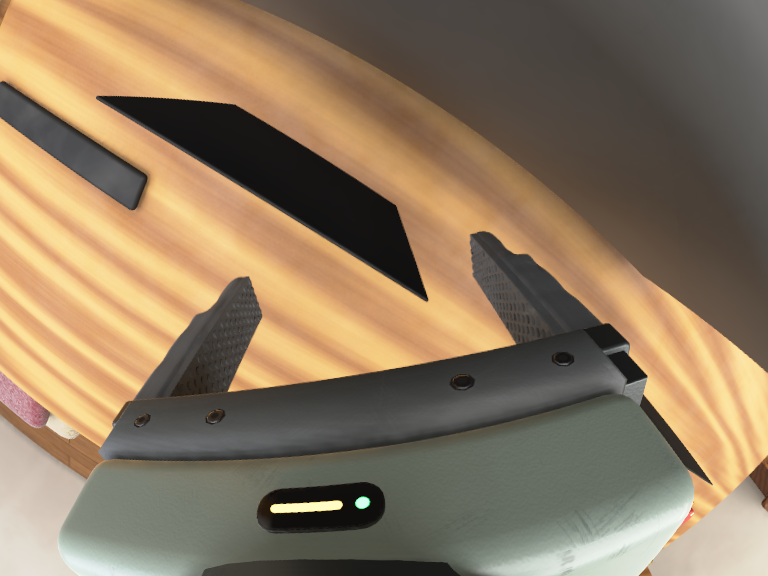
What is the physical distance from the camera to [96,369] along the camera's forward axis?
11.40 inches

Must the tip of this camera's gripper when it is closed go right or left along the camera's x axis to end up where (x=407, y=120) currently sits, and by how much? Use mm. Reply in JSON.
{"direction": "right", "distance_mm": 26}

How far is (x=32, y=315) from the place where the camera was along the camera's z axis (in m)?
0.262

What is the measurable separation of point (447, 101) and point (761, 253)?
0.476 feet

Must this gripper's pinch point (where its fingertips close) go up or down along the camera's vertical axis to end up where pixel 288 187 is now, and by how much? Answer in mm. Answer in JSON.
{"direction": "up", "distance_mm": 21}

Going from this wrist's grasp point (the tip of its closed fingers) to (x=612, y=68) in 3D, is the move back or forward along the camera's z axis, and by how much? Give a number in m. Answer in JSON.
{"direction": "back", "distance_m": 0.141}

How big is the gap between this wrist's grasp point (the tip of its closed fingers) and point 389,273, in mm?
97

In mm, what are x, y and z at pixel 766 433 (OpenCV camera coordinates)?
(771, 293, 436)

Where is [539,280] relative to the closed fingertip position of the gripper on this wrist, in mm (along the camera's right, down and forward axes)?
(64, 3, -65)

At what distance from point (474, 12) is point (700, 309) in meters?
0.198

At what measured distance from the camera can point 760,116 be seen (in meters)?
0.030

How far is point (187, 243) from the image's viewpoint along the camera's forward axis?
0.245 metres

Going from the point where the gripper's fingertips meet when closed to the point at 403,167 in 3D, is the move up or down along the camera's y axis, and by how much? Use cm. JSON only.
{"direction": "up", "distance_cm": 7.1}

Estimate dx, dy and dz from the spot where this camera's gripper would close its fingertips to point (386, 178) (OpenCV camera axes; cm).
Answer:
(1.3, -6.4, 4.9)

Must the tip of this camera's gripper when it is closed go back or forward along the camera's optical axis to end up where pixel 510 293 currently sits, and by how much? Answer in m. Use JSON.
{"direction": "back", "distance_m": 0.057}

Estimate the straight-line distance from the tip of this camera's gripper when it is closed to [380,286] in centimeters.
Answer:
8.1

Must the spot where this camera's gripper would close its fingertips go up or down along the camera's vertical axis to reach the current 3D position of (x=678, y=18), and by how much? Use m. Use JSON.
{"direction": "up", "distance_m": 0.027}

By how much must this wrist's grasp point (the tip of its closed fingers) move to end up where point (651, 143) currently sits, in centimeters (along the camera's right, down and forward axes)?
(6.4, -2.3, -12.8)

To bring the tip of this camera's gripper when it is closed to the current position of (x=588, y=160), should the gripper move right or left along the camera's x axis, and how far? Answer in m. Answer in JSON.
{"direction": "right", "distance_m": 0.075}

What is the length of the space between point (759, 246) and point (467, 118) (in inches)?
5.81
